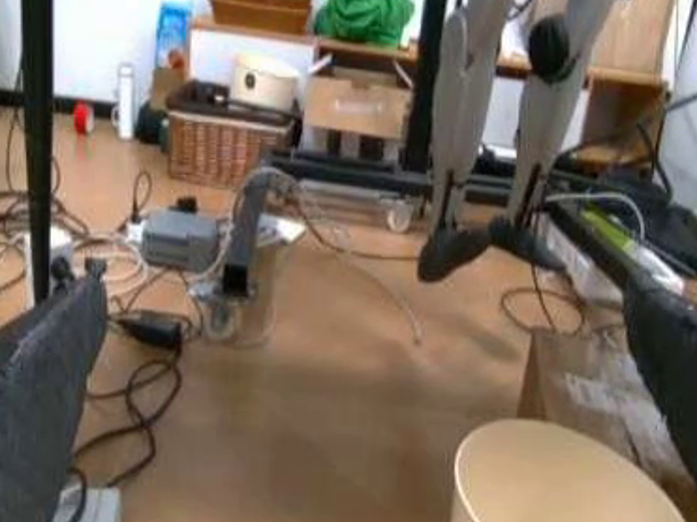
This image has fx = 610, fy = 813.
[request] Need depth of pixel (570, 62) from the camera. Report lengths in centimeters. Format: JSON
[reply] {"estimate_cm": 124.9}
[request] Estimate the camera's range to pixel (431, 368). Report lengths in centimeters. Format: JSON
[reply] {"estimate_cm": 135.9}
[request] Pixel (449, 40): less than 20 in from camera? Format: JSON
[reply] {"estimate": false}
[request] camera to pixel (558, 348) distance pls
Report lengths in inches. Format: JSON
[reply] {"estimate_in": 39.3}
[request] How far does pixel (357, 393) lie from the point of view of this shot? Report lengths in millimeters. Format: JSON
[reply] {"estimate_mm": 1231}
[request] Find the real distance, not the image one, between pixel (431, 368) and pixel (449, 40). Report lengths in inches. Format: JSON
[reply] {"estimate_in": 20.7}
